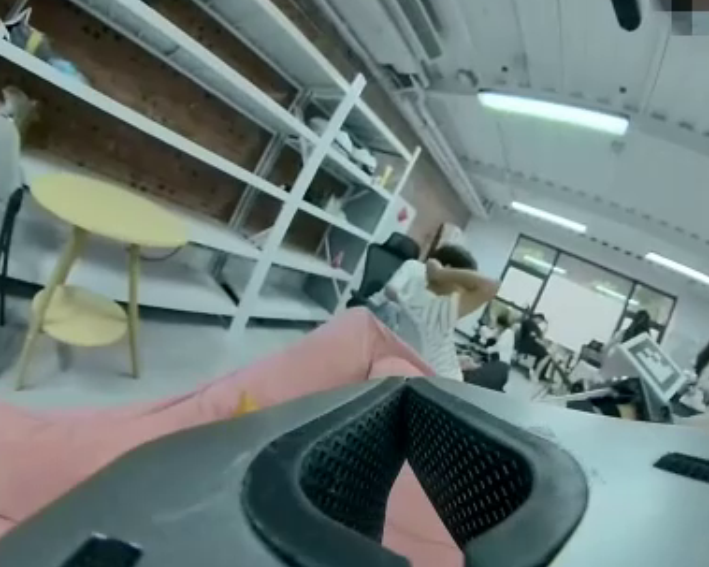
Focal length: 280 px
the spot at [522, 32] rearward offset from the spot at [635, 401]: 3.8 feet
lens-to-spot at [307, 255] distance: 8.5 feet
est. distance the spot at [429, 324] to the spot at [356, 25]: 7.8 feet
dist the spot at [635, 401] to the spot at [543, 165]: 12.7 feet
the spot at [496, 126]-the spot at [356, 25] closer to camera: the spot at [356, 25]
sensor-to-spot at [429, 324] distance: 3.7 feet
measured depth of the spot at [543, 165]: 9.6 feet
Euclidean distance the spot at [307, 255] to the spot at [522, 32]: 8.3 feet
